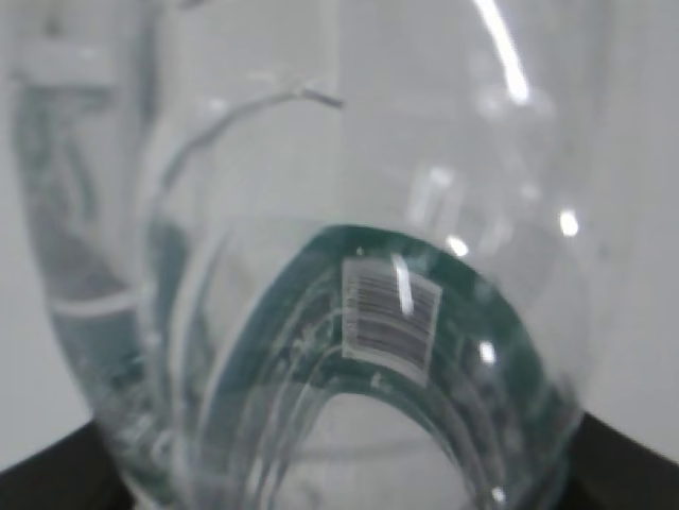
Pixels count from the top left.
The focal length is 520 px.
Say the depth of point (25,397). Answer in cm. Return JSON.
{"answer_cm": 30.9}
Say the depth of point (16,319). Answer in cm. Return JSON.
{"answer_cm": 29.5}
Say the depth of point (41,303). Answer in cm. Return JSON.
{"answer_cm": 31.4}
Say the depth of point (656,384). Answer in cm. Return JSON.
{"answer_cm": 23.1}
Say the depth of point (7,227). Answer in cm. Return JSON.
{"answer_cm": 28.1}
Say the depth of point (6,170). Answer in cm. Return JSON.
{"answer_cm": 27.6}
I want to know how far point (653,169) is from the camera. Answer in cm. Return JSON.
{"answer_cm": 24.9}
